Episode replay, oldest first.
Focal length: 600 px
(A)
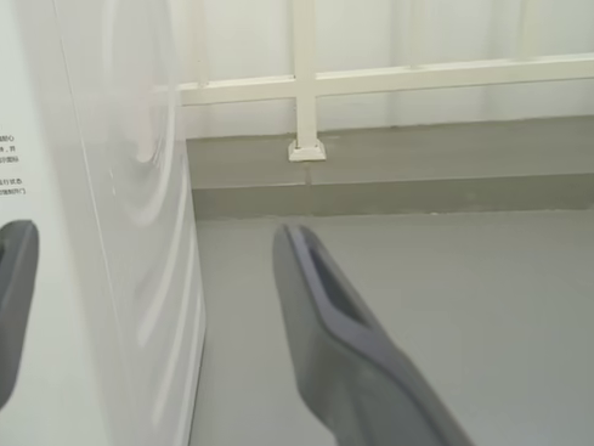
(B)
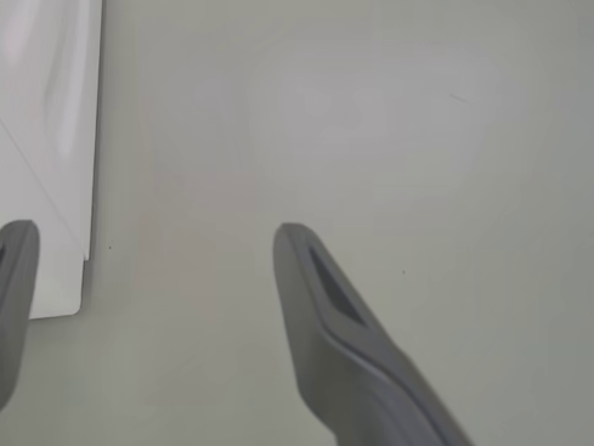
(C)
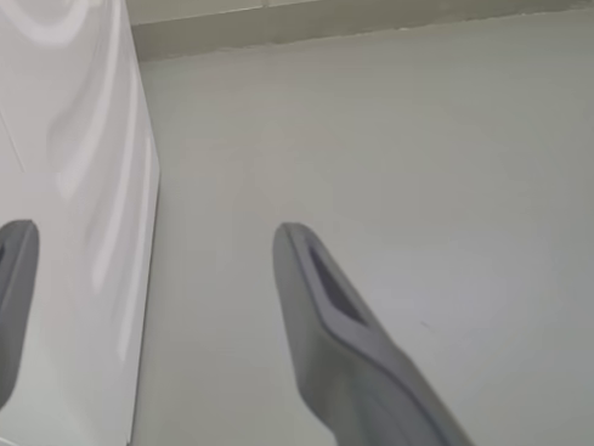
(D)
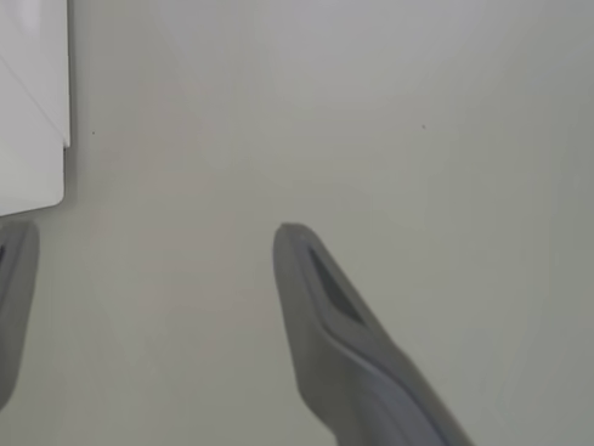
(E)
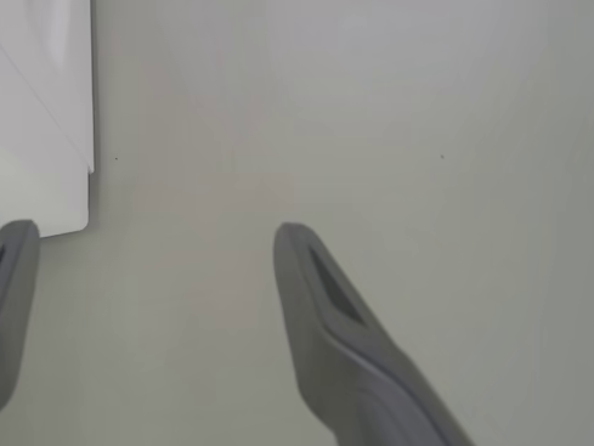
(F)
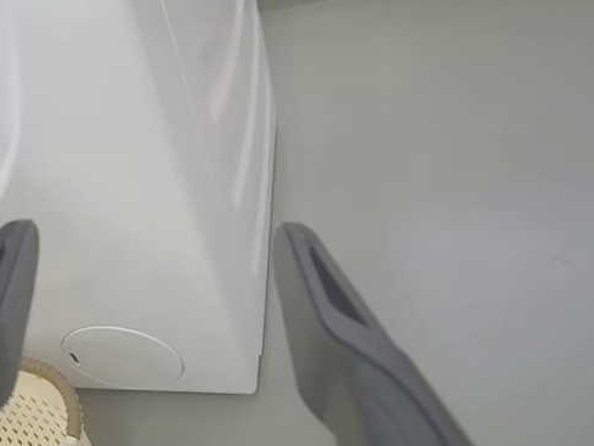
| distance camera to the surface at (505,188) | 730 mm |
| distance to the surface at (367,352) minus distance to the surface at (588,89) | -752 mm |
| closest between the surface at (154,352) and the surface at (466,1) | the surface at (154,352) |
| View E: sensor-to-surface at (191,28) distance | 444 mm |
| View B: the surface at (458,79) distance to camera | 509 mm |
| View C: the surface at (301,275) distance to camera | 95 mm |
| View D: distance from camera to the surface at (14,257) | 87 mm |
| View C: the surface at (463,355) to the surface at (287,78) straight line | 562 mm |
